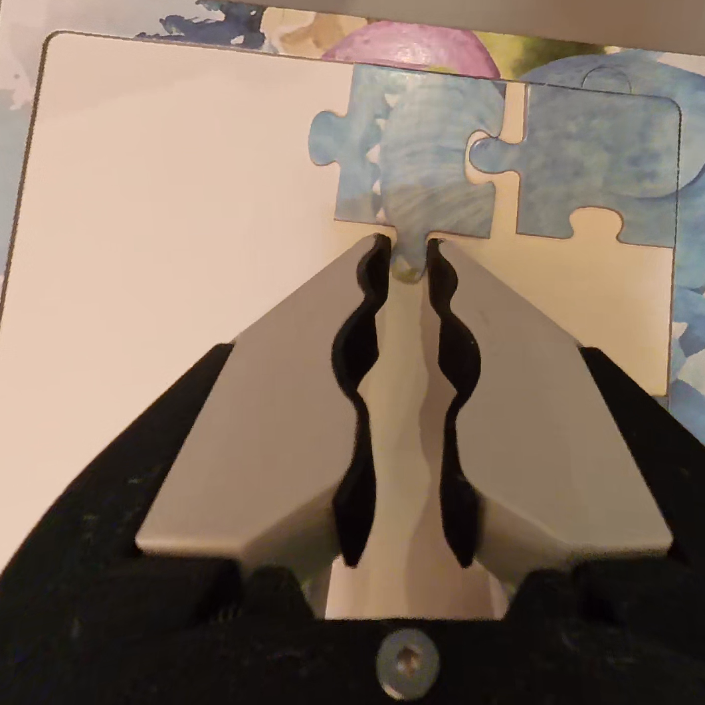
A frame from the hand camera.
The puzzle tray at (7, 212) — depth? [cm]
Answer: 16.0 centimeters
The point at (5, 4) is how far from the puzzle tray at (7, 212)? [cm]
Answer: 6.1 centimeters
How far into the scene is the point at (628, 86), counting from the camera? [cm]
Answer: 14.4 centimeters
